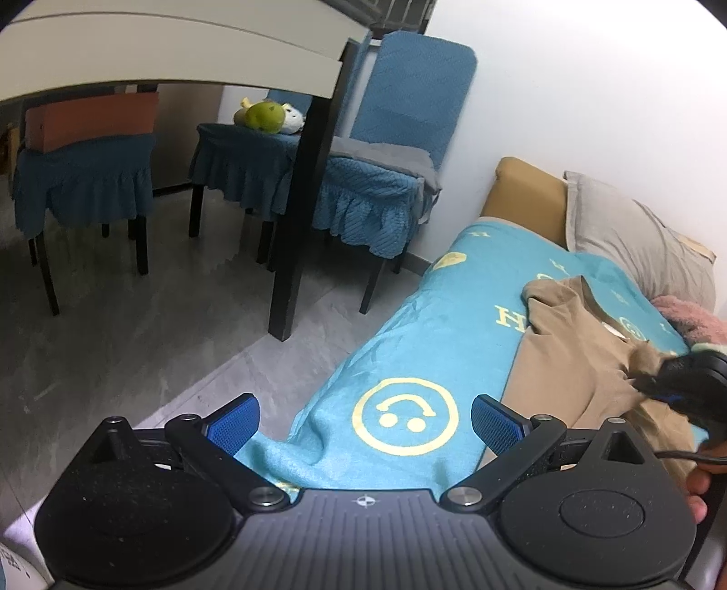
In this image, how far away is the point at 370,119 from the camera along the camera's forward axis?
1063mm

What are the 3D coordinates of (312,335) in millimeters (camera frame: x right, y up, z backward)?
(-138, -49, -860)

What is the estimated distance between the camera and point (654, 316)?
0.644 metres

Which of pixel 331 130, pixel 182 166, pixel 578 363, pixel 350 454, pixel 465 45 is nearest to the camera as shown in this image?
pixel 350 454

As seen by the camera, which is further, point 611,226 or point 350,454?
point 611,226

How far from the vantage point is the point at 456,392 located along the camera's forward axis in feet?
0.811

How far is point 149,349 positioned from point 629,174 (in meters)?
1.490

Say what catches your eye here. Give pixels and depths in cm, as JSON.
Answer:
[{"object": "turquoise bedspread", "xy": [409, 345], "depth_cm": 30.0}]

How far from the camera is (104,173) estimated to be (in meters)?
0.589

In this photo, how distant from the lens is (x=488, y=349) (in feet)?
0.997

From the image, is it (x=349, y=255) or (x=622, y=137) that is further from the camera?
(x=349, y=255)

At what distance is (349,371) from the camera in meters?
0.291

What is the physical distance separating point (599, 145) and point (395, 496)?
4.052 ft

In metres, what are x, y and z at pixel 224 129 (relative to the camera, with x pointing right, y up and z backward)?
(-0.433, 0.571, -0.855)

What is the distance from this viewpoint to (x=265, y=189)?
2.996 feet

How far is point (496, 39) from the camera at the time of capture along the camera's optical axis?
807 mm

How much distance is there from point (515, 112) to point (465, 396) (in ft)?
3.553

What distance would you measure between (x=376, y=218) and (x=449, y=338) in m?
0.606
